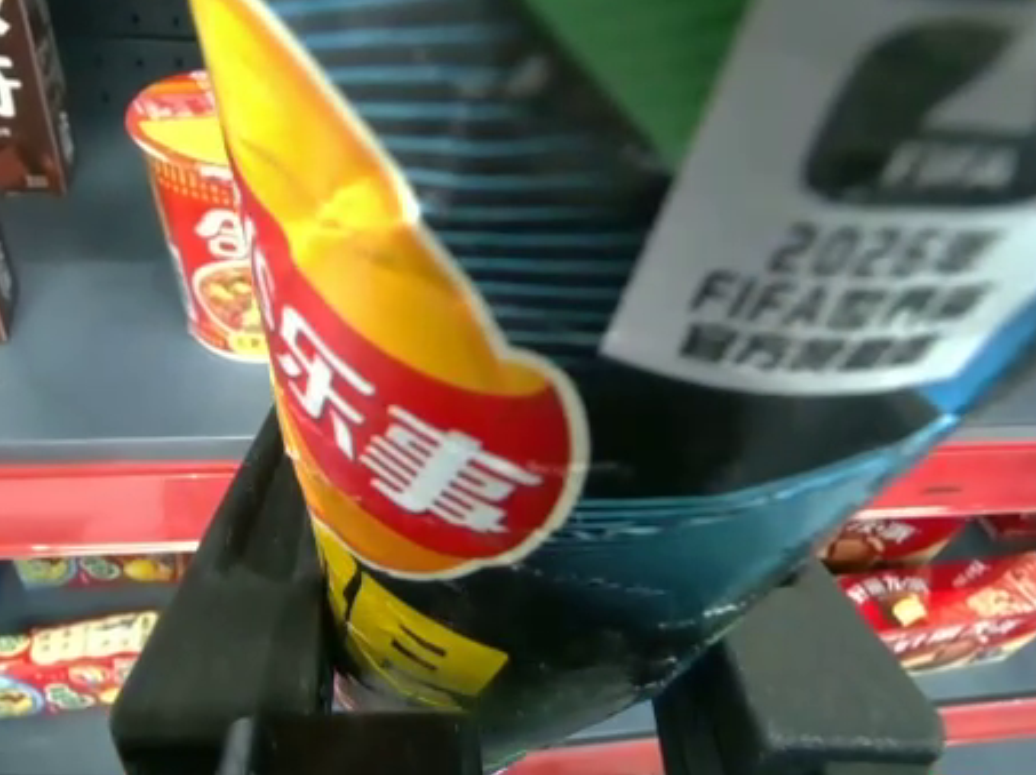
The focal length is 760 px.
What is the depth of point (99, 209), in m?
0.421
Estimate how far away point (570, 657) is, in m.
0.068
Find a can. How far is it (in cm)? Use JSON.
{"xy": [174, 131], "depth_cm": 28.3}
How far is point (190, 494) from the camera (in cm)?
31.9
